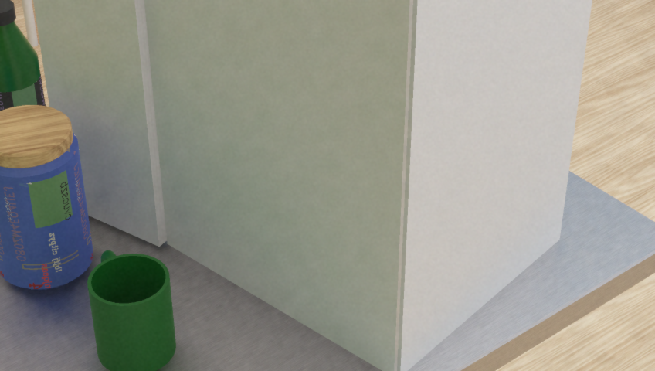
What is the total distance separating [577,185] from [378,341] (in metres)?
0.33

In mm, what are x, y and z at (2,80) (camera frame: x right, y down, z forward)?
(-302, -97, 1164)

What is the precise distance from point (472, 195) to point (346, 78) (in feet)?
0.54

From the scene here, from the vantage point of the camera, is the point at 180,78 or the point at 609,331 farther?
the point at 609,331

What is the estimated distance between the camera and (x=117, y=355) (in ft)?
3.32

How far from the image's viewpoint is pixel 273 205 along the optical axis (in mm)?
1026

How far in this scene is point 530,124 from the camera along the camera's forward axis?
40.39 inches

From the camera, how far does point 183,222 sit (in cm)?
112.9

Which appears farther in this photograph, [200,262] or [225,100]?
[200,262]

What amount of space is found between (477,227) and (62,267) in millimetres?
364

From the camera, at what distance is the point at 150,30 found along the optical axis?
103.1cm

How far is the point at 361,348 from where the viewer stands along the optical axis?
3.389 ft

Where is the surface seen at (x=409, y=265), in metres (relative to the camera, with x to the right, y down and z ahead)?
(0.063, 0.061, 0.959)

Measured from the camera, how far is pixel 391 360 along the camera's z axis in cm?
101.3

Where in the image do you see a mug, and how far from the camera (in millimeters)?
(134, 324), 991 millimeters

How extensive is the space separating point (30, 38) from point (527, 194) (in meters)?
1.88

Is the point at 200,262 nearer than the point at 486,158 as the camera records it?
No

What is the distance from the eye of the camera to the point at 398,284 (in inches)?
37.94
